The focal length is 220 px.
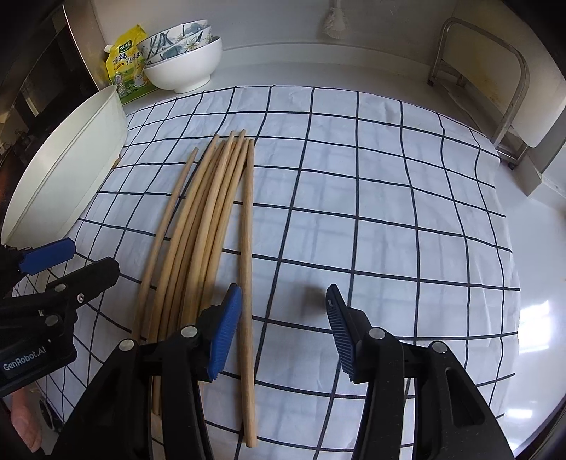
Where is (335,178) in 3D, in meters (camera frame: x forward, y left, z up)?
(0.163, -0.040, 0.050)

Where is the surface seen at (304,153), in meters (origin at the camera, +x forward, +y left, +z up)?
(0.177, -0.018, 0.076)

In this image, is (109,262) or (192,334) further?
(109,262)

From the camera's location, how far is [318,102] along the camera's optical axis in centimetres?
18.8

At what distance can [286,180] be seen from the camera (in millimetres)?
165

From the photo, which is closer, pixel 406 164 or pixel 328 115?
pixel 406 164

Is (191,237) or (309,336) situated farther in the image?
(191,237)

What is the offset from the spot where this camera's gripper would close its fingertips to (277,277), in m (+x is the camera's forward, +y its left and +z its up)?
(0.004, 0.006, 0.014)

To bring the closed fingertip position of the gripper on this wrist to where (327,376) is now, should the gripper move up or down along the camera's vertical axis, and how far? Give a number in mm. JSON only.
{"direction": "down", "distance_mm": 41}

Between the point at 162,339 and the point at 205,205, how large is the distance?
0.323ft

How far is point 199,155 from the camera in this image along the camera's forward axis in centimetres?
18.7

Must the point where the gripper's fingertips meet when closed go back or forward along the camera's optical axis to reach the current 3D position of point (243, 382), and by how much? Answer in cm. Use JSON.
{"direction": "back", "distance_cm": 2.4}

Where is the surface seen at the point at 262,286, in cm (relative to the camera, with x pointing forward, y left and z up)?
(13.2, 1.4, -2.7)

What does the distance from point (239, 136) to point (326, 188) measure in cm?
10.1

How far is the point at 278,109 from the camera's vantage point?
19.9 centimetres

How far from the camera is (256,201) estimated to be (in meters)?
0.16

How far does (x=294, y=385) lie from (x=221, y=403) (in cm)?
4.6

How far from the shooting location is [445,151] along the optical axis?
165mm

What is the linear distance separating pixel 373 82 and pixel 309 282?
12.66 inches

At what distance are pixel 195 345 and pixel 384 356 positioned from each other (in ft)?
0.22

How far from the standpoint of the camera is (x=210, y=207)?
0.485 feet

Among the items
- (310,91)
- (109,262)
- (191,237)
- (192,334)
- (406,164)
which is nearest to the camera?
(192,334)

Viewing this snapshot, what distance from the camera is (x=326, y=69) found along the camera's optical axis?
0.894ft

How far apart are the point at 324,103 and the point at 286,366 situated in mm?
229

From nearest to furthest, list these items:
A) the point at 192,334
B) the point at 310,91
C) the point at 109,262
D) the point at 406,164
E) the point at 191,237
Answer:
1. the point at 192,334
2. the point at 109,262
3. the point at 191,237
4. the point at 406,164
5. the point at 310,91

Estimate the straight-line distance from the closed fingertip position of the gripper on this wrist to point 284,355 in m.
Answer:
0.03

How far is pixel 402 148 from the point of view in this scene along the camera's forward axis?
0.572 feet
